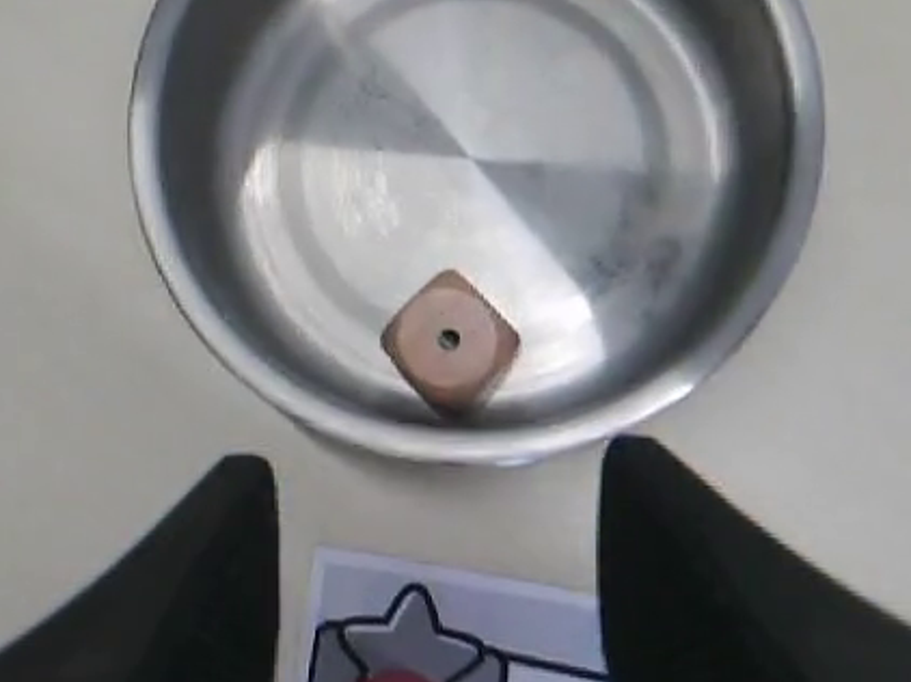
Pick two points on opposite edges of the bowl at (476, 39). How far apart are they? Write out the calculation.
Real size ≈ 17.7 cm
Edges: (130, 133), (821, 133)
Apparent size = 821 − 130 = 691 px
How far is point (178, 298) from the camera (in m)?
0.28
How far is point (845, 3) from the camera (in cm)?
31.8
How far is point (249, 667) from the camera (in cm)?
10.1
